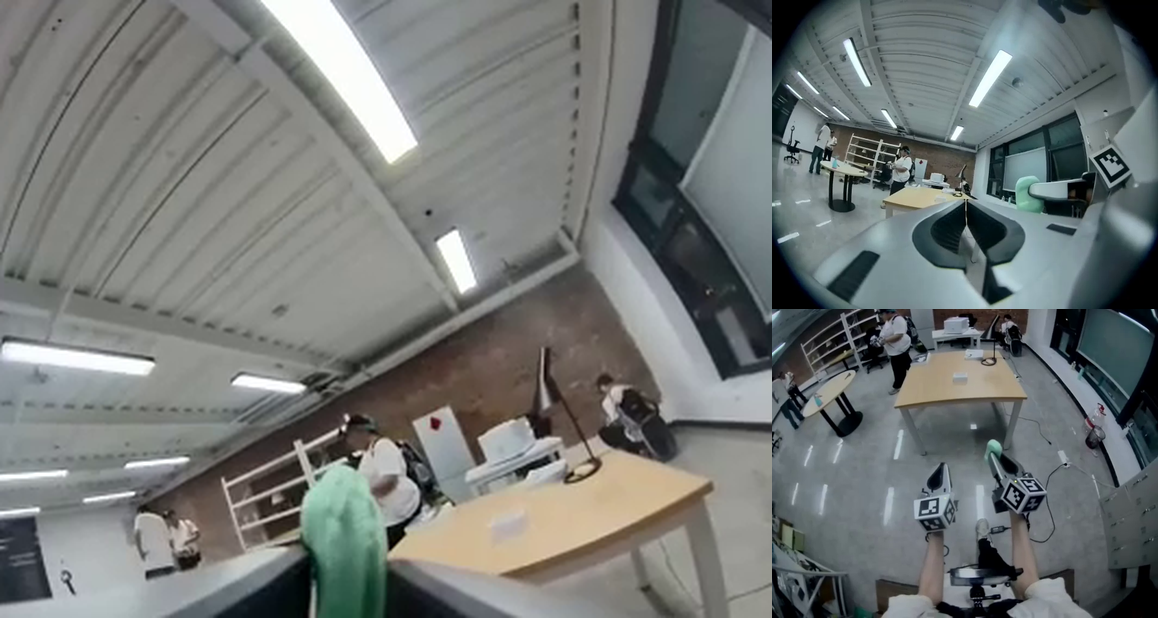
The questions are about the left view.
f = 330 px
Q1. Give me the range from the camera to the spot at x=560, y=283. Measure in metres. Tell me briefly.
A1. 4.49 m from the camera.

Q2. As seen in the photo, which lies farther from the camera: the spot at x=381, y=371 or the spot at x=303, y=114? Tell me briefly.
A2. The spot at x=381, y=371 lies farther out.

Q3. How far does the camera sit from the spot at x=340, y=300? Measure in metres. Tell me briefly.
A3. It's roughly 3.61 m from the lens.

Q4. which one is more distant the spot at x=205, y=118 or the spot at x=472, y=262
Tell me briefly.
A4. Probably the spot at x=472, y=262.

